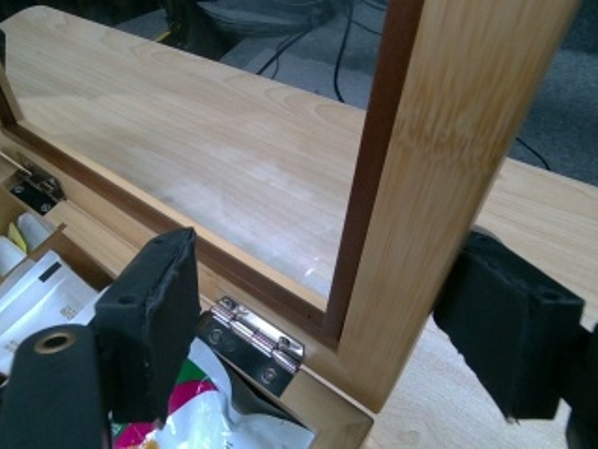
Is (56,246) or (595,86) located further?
(595,86)

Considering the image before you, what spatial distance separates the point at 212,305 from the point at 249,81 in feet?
0.810

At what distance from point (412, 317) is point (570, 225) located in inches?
7.53

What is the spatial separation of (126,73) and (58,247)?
250 mm

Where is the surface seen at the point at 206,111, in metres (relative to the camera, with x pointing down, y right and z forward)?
(-0.091, -0.075, 0.325)

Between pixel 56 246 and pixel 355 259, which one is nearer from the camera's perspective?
pixel 355 259

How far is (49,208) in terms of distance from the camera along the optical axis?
18.5cm

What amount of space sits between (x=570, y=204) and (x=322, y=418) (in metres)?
0.208

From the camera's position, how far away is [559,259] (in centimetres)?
22.6

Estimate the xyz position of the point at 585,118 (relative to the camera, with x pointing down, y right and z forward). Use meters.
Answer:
(-0.298, 0.808, 1.174)

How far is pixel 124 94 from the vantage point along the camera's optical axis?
0.349 m

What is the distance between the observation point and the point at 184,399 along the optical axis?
141 mm

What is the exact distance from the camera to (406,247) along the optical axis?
88mm

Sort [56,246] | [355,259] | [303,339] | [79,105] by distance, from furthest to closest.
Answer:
[79,105], [56,246], [303,339], [355,259]

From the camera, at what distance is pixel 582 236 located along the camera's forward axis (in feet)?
0.763

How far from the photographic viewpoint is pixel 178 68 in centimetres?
36.3

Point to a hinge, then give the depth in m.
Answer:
[255, 341], 0.138 m

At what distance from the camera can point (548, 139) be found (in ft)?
3.763
